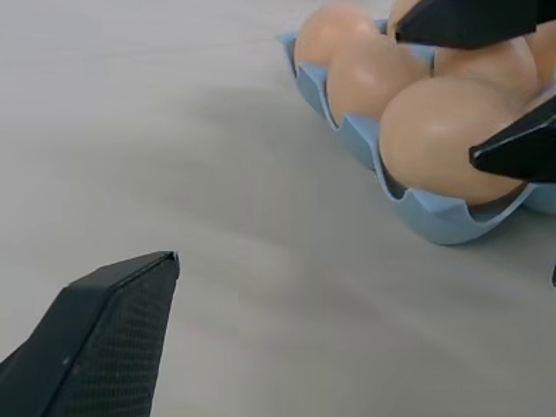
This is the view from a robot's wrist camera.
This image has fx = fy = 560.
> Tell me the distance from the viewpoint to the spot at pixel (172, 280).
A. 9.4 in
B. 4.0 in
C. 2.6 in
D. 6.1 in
B.
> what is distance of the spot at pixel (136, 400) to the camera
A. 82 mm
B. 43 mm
A.
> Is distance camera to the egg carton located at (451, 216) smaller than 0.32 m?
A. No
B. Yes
B.
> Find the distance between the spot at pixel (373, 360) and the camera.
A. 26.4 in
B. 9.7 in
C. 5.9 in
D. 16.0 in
C.
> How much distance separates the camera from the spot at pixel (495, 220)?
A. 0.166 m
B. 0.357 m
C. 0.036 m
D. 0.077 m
A.
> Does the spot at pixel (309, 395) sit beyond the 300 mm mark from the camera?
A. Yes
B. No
B.
